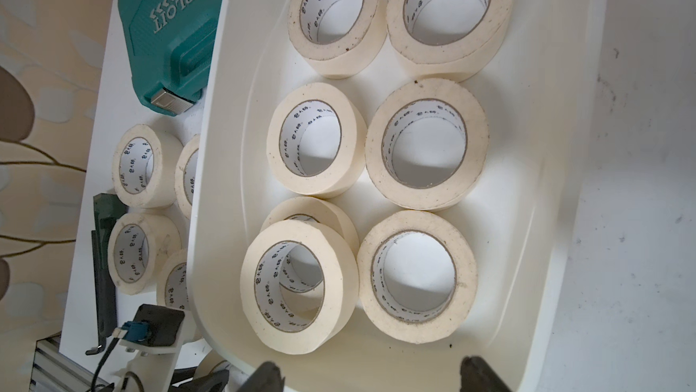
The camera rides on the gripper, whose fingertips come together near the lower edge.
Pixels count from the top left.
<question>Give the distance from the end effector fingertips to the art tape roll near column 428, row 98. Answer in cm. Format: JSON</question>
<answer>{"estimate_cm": 23.3}</answer>
